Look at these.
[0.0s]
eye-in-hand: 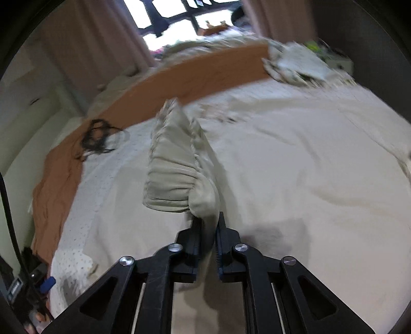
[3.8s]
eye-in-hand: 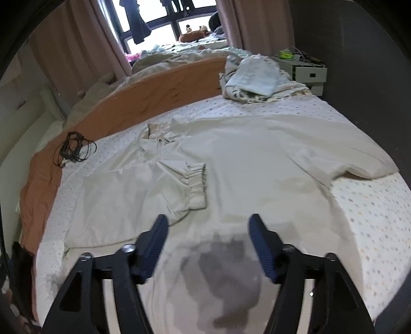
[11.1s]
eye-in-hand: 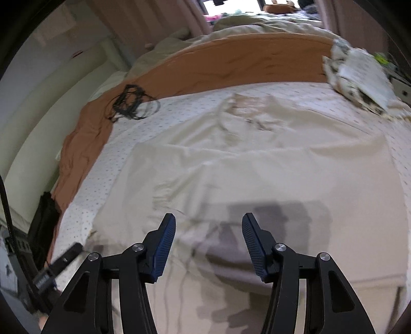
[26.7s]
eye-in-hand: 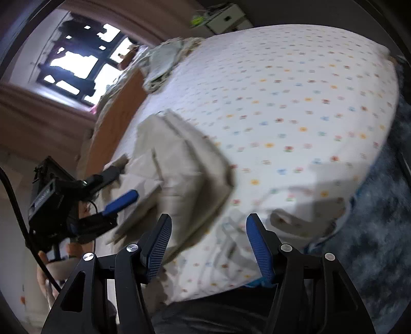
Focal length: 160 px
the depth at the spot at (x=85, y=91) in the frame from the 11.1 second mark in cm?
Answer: around 78.7 cm
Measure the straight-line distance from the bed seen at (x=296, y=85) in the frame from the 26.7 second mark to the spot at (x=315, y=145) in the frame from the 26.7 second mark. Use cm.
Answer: around 9.5 cm
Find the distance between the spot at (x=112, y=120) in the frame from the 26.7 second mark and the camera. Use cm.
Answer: around 79.2 cm
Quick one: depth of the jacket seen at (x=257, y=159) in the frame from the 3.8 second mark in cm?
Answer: around 34.0 cm
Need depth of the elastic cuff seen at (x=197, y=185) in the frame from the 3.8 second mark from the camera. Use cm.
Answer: around 31.8 cm
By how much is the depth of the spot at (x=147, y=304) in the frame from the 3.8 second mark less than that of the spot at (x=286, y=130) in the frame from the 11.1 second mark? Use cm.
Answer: 8.4 cm
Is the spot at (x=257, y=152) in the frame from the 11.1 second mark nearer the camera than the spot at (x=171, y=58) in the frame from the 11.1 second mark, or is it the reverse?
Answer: the spot at (x=257, y=152) in the frame from the 11.1 second mark
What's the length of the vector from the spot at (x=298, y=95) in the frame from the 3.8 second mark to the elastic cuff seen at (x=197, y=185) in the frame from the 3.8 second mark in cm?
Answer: around 53.4 cm
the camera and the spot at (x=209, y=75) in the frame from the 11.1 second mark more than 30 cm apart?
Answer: yes
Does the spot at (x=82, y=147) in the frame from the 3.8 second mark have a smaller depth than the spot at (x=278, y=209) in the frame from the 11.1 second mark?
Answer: no
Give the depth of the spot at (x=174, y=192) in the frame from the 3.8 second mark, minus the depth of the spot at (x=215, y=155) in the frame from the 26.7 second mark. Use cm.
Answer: 12.8 cm
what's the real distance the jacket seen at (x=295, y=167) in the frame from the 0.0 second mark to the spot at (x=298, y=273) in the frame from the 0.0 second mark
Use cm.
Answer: around 21.9 cm
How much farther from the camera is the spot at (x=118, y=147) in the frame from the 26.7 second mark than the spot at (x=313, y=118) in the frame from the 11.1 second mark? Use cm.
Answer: 51.9 cm
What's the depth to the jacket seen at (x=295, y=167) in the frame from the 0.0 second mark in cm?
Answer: around 23.5 cm
